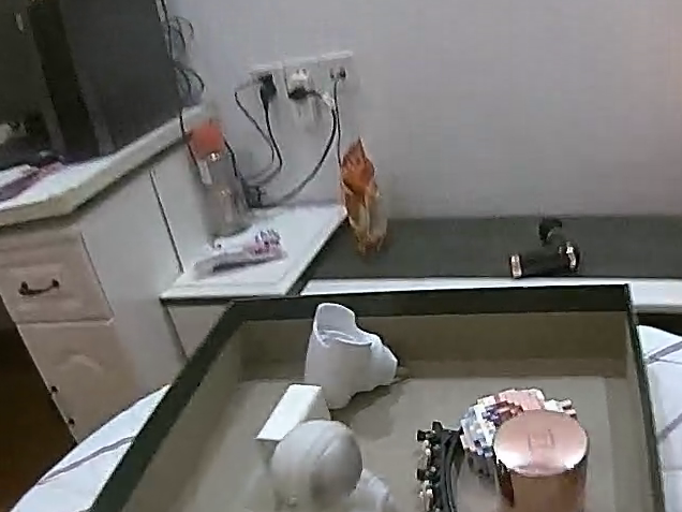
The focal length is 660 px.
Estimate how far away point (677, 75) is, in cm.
117.2
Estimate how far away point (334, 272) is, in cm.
131.8
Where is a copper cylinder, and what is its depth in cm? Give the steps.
Location: (540, 449)
Edges: (497, 471), (586, 471)
Apparent size = 586 - 497 = 89 px
Real size ~ 4.1 cm
Distance = focal length * real size / apparent size = 660 * 4.1 / 89 = 30.4 cm
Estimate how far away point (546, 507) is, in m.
0.302
